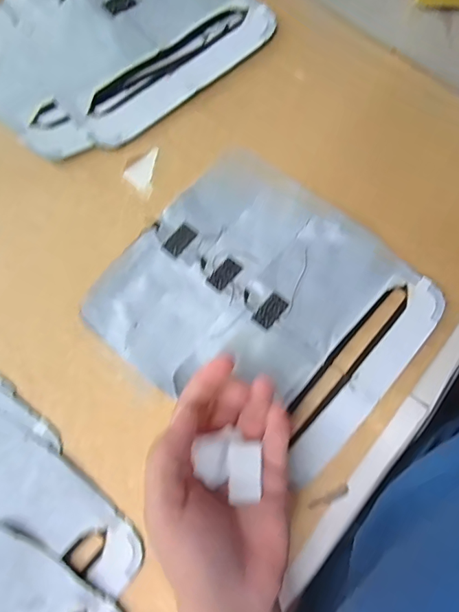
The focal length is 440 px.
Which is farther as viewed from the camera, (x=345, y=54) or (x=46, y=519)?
(x=345, y=54)

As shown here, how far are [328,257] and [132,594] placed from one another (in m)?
0.284

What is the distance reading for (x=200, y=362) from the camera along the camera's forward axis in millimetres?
333

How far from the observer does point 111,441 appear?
0.332 m

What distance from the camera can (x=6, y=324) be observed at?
0.364m

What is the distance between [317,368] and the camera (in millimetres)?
326

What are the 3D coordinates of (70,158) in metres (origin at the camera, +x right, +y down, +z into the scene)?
(-0.130, -0.121, 0.396)

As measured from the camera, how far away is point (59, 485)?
0.320m

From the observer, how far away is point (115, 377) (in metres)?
0.347

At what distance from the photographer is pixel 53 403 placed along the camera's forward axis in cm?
34.3

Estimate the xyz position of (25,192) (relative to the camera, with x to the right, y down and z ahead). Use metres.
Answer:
(-0.165, -0.090, 0.391)

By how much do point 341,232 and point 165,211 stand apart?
145 millimetres

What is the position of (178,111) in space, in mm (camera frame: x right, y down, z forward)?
(-41, -164, 399)

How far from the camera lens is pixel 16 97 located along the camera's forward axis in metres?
0.407

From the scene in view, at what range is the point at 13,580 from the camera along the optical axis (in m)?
0.301

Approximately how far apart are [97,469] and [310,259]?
22.5cm

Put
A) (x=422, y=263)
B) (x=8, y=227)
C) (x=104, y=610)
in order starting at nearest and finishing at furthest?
(x=104, y=610), (x=422, y=263), (x=8, y=227)

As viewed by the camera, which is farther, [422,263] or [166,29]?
[166,29]

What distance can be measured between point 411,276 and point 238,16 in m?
0.282

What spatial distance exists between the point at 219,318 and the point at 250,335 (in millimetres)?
28

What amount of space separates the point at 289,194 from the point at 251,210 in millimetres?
34

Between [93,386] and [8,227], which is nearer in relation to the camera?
[93,386]

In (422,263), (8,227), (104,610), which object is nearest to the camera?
(104,610)
